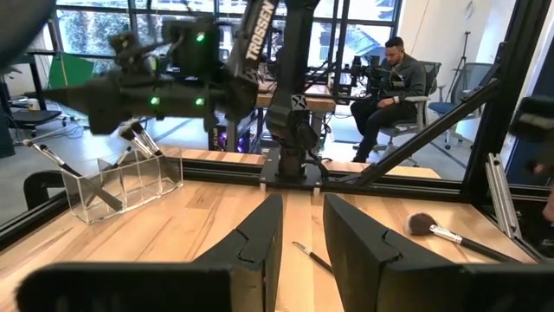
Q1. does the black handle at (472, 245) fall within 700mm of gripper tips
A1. yes

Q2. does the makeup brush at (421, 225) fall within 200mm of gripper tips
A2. no

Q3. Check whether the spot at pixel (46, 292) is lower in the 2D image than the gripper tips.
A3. yes

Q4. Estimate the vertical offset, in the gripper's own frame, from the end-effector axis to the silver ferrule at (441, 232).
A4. 203mm down

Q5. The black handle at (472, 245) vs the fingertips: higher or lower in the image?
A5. lower

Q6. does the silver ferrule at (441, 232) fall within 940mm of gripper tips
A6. yes

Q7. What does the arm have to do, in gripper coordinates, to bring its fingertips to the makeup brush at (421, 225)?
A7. 219mm right, 200mm down and 290mm forward

